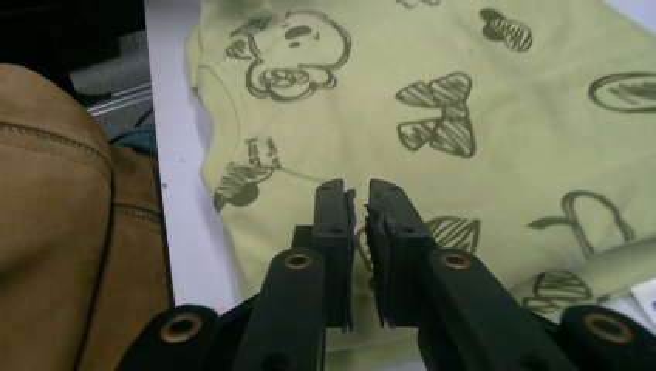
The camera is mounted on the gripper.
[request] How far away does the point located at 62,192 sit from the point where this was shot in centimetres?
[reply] Depth: 14.5 centimetres.
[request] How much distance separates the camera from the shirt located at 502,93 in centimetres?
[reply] Close to 16.0 centimetres.
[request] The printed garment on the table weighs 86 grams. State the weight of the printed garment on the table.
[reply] 86 grams
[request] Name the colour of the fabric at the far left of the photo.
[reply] Brown
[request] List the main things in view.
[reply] A printed garment on a white table, a black gripper, and some brown fabric to the left.
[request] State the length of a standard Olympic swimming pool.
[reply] 50 metres
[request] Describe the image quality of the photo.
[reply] Slightly dim and grainy
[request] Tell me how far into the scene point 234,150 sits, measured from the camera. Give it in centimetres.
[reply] Around 14.9 centimetres.
